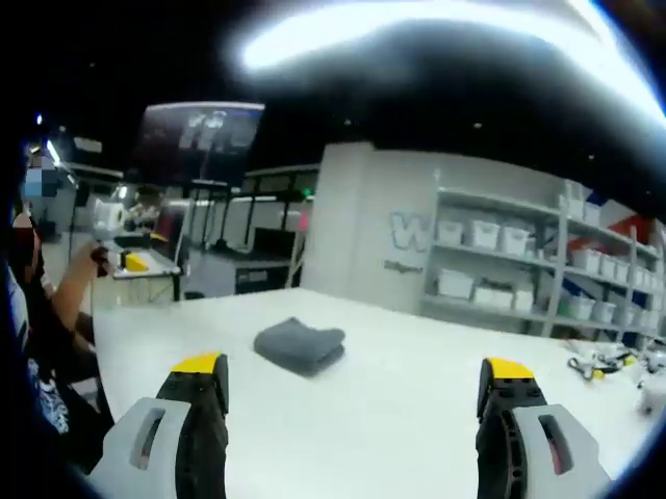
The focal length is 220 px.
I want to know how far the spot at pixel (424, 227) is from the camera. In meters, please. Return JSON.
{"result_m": 2.828}

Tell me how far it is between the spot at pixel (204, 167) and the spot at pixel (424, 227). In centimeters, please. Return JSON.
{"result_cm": 269.4}

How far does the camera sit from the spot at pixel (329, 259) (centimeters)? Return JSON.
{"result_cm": 310.8}

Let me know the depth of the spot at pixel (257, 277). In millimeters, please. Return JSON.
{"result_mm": 2616}

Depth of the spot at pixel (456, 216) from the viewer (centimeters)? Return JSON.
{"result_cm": 258.2}

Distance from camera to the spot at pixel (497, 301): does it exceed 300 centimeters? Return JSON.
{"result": false}

